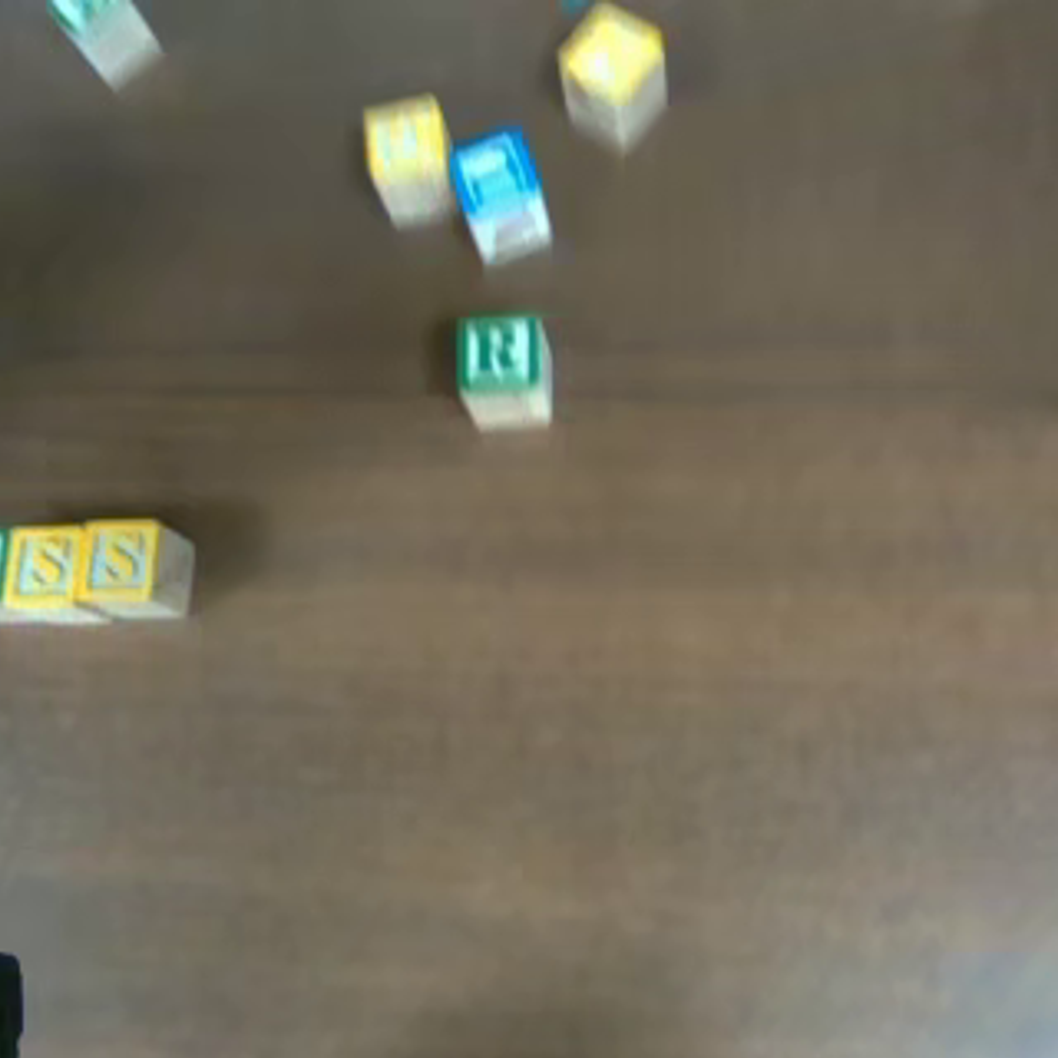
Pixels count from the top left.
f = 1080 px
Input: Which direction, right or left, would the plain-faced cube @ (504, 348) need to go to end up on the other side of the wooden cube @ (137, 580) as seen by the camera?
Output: Left.
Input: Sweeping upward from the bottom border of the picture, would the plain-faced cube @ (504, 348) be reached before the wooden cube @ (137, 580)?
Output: No.
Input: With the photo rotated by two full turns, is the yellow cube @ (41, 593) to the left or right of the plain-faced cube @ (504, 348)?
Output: Left.
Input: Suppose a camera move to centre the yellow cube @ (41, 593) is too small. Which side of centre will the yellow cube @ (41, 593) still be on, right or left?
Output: Left.
